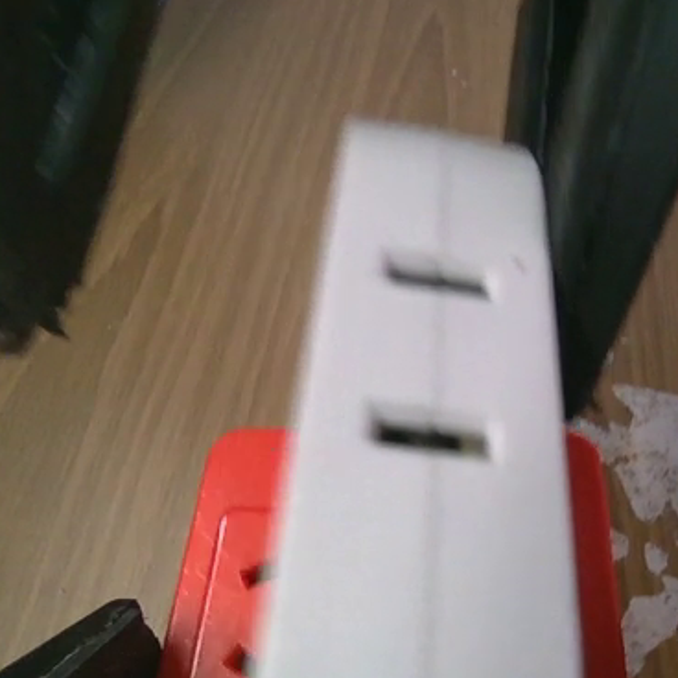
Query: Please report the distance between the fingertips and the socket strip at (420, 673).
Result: My estimate: 5.5 cm.
